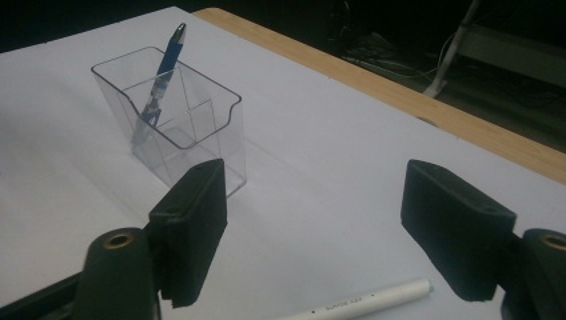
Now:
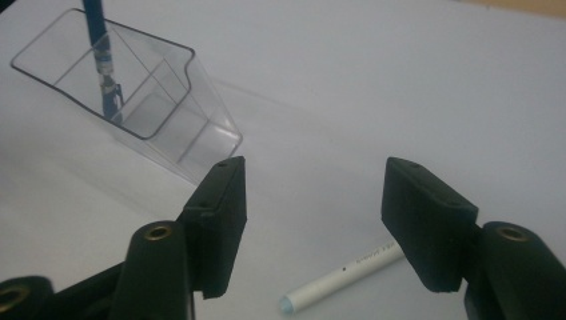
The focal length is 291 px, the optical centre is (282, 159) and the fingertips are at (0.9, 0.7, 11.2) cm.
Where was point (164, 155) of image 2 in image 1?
[173, 176]
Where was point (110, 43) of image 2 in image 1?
[171, 77]
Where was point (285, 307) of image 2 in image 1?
out of view
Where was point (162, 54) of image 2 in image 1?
[211, 95]
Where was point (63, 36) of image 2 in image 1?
[131, 65]
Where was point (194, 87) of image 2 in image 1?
[229, 125]
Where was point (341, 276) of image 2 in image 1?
[310, 317]
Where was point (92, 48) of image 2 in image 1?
[156, 77]
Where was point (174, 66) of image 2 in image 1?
[216, 106]
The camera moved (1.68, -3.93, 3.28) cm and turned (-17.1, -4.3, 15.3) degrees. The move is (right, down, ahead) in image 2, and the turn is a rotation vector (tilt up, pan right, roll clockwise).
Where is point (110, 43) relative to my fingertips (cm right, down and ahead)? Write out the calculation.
In image 1: (171, 77)
Lens distortion: small
With the camera's turn undone = (171, 77) rotated by (17.1, 4.3, -15.3) degrees = (152, 12)
Parallax in x = 152 - 110 = 42 px
Pixels from centre = 152 - 282 = -130 px
Depth = (focal length * move right - pixels from centre * move ahead) / parallax = (291 * 1.68 - (-130) * 3.28) / 42 = (488.88 - (-426.4)) / 42 = 915.28 / 42 = 21.8 cm
Right of the camera ≈ -13.1 cm
Down from the camera ≈ -8.8 cm
From the fingertips = (right, down, depth) - fingertips = (-13.1, -8.8, 21.8) - (0.9, 0.7, 11.2) = (-14.0, -9.5, 10.6) cm
Between the fingers? no
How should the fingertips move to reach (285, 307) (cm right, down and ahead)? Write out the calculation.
In image 1: out of view, so can't triangulate
Depth ≈ 19.0 cm
Right of the camera = (x - centre x) * depth / focal length = (285 - 282) * 19.0 / 291 = 0.2 cm
Down from the camera = (y - centre y) * depth / focal length = (307 - 159) * 19.0 / 291 = 9.7 cm
From the fingertips = (right, down, depth) - fingertips = (0.2, 9.7, 19.0) - (0.9, 0.7, 11.2) = (-0.7, 9.0, 7.8) cm
Between the fingers? no
